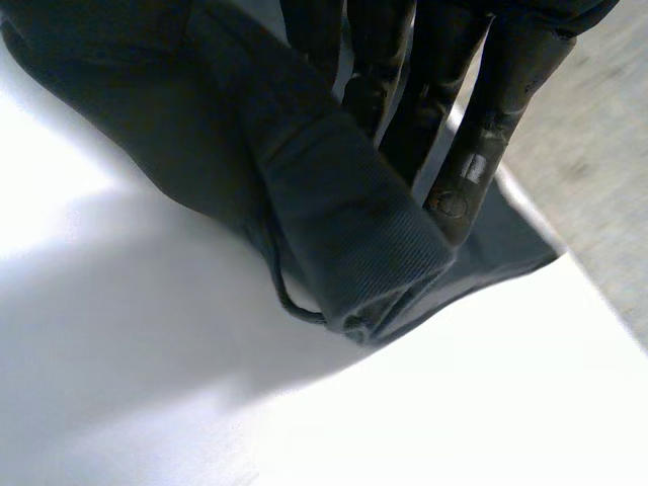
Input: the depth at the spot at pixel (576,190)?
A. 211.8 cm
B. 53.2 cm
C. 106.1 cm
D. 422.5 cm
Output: B.
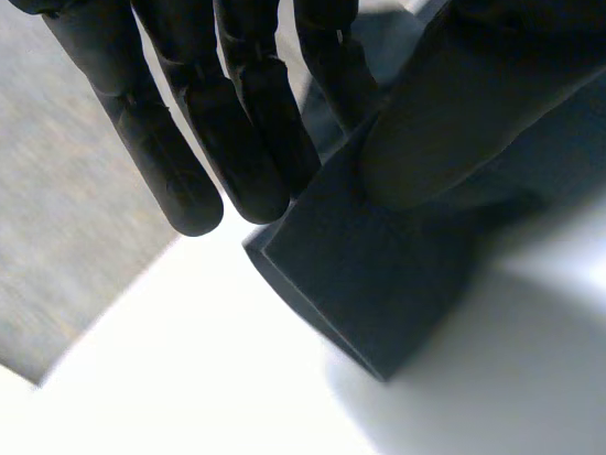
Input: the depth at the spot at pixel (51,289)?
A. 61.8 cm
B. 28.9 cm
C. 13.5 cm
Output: A.
